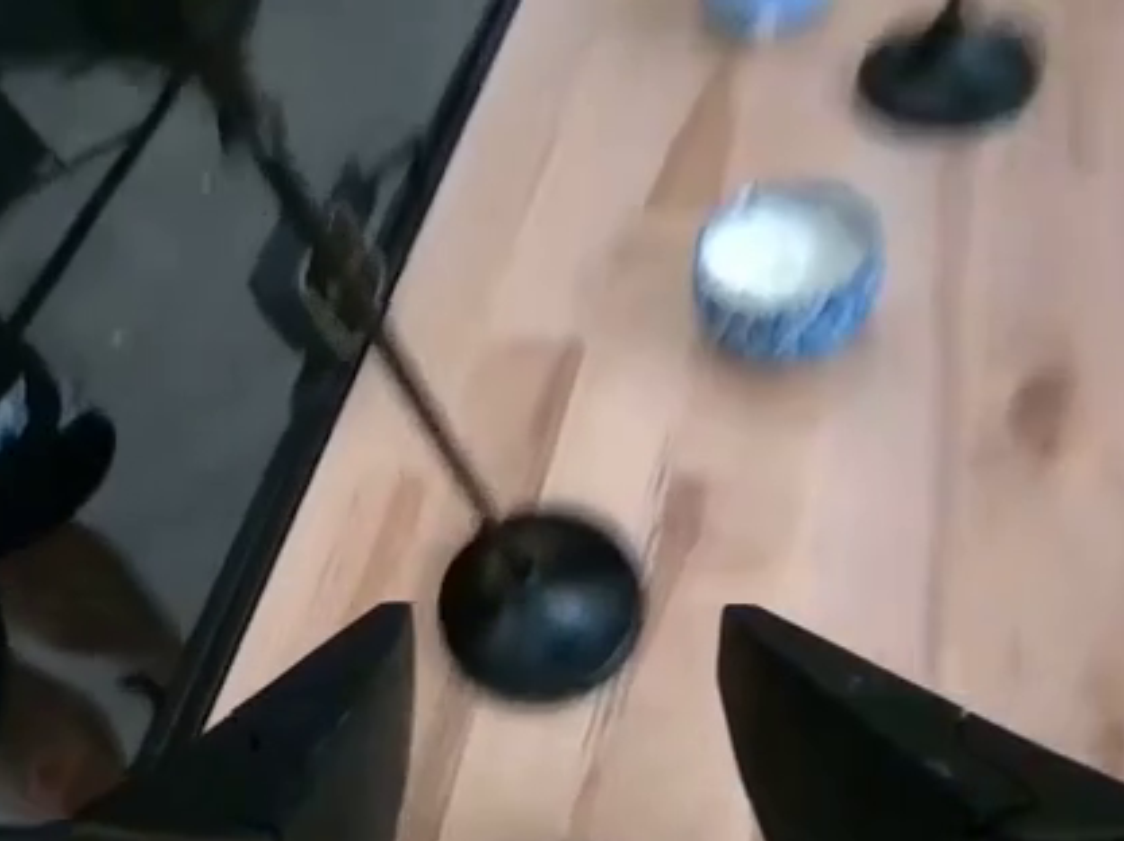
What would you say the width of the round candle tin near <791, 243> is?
2.4 inches
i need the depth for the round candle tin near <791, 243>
11.6 inches
